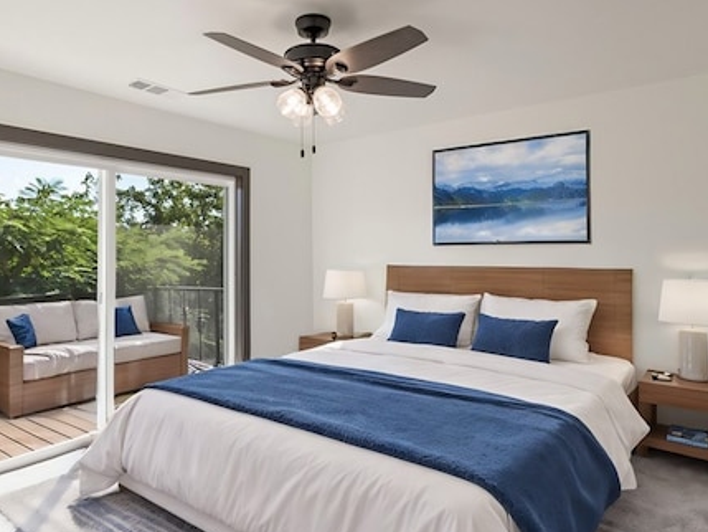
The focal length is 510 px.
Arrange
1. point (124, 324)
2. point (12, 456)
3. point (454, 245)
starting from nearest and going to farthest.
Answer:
point (12, 456), point (124, 324), point (454, 245)

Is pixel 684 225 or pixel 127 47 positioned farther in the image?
pixel 684 225

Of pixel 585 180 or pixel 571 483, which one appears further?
pixel 585 180

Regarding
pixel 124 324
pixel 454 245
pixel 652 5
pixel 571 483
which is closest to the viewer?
pixel 571 483

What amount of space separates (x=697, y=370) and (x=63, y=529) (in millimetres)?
3692

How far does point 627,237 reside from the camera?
12.4 ft

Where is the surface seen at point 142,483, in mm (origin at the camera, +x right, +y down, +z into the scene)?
(-1108, 1132, 2603)

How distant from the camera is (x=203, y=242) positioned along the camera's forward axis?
443 cm

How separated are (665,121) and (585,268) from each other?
1113mm

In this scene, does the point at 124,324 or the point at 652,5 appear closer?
the point at 652,5

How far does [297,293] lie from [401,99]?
2266mm

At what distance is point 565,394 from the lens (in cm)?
276

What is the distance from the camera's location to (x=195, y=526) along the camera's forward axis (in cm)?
241

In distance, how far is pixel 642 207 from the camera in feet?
12.2

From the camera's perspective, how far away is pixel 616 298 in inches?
149

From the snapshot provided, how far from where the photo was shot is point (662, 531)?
258cm

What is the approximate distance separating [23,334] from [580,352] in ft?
12.2

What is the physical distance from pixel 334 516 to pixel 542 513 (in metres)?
0.71

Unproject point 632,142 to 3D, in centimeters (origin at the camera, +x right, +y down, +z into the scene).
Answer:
(193, -86, 373)

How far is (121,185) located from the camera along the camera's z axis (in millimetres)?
3708

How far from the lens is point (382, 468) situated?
1844 millimetres

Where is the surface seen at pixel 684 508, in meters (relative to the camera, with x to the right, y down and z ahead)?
(1.70, 1.25, 2.82)

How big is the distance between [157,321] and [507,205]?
297cm
